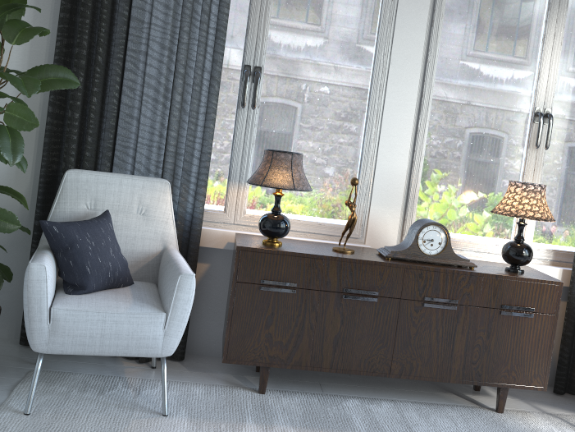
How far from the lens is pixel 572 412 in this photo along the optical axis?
3280 mm

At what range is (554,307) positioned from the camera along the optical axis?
3074mm

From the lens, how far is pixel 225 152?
339 cm

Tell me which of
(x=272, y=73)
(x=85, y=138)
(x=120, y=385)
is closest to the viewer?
(x=120, y=385)

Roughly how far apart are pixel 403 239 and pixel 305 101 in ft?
2.66

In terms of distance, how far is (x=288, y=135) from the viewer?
341 cm

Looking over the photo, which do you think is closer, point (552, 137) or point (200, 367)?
point (200, 367)

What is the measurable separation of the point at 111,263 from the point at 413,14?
178 centimetres

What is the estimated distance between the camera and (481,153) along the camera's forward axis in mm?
3496

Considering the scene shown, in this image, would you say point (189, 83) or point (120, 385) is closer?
point (120, 385)

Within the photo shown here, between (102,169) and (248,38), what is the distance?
2.88 feet

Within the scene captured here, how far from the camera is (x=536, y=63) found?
347 cm

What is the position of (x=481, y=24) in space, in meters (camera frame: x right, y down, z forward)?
(0.93, -0.92, 3.42)

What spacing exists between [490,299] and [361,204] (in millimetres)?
762

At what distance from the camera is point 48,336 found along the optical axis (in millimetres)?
2567

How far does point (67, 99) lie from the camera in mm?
3195

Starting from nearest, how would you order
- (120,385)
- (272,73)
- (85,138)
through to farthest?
(120,385), (85,138), (272,73)

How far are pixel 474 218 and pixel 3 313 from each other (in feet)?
7.37

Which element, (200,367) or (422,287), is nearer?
(422,287)

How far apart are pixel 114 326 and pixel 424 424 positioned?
1281mm

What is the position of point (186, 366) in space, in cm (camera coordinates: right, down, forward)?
(-45, 67, 329)

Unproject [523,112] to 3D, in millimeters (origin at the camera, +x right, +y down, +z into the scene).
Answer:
(1155, -503, 3489)

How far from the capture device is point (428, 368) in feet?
10.0
